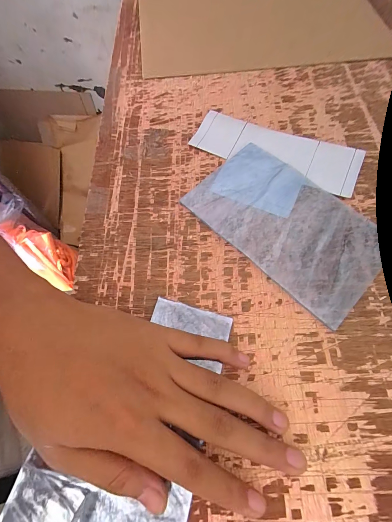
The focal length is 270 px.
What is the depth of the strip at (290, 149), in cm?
27.8
